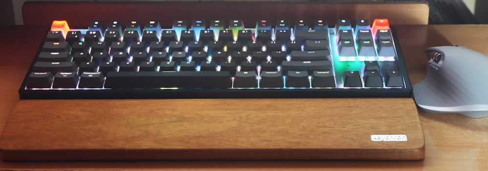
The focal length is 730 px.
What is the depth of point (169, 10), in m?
0.826
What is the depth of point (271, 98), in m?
0.679
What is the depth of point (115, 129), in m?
0.649
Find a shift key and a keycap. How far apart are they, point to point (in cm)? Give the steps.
Shift key: pixel (54, 66), depth ≈ 69.4 cm
Keycap: pixel (169, 80), depth ≈ 68.4 cm
Difference across the image ≈ 11.1 cm
Depth difference = 69.4 - 68.4 = 1.0 cm
Total distance = √(difference across the image² + depth difference²) = √(11.1² + 1.0²) = 11.1 cm
